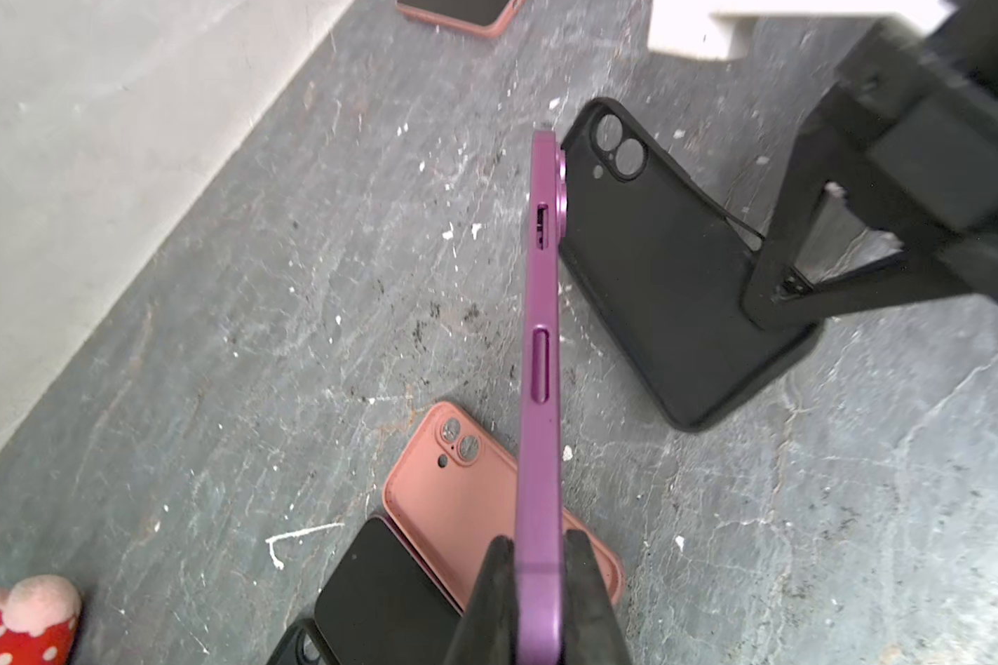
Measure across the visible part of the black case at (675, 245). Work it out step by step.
Physical size ≈ 7.2 cm
Edges: (596, 309), (722, 208)
Size in pixels = √((722 - 596)² + (309 - 208)²) = 161 px
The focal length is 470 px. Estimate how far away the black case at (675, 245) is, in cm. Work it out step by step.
Distance from the camera = focal length × physical size / size in pixels = 470 × 7.2 / 161 = 21.0 cm
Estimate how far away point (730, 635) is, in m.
0.21
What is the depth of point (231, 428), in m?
0.39
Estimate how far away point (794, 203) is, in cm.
16.0
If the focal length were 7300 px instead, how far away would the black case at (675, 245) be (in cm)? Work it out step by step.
Distance from the camera = focal length × physical size / size in pixels = 7300 × 7.2 / 161 = 326.5 cm
